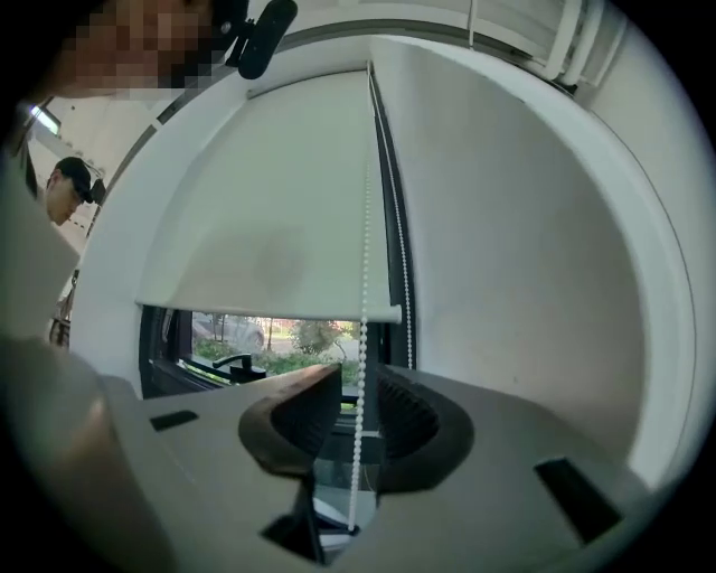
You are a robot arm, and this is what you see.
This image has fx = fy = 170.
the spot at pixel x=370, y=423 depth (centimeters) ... 22.4
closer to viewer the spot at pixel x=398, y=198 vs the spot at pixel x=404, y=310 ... spot at pixel x=404, y=310
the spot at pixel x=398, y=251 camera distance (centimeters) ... 25.4
